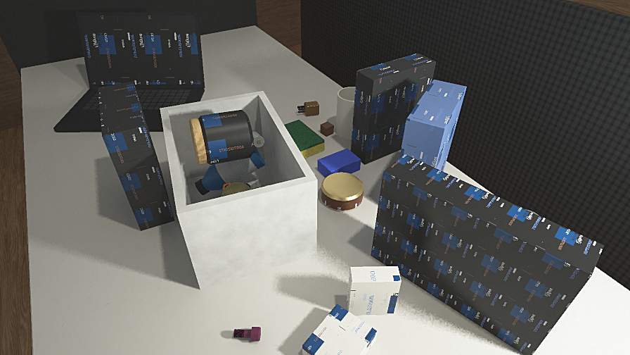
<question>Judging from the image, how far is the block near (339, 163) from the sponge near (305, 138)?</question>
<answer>about 11.9 cm</answer>
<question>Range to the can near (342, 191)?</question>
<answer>about 75.7 cm</answer>
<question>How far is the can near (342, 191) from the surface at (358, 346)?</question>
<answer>about 30.6 cm</answer>
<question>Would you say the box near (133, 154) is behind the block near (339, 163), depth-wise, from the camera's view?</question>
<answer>nope</answer>
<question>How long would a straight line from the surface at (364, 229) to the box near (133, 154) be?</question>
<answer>about 41.8 cm</answer>
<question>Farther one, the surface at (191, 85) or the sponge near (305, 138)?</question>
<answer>the surface at (191, 85)</answer>
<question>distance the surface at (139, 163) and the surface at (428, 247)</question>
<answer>about 47.7 cm</answer>
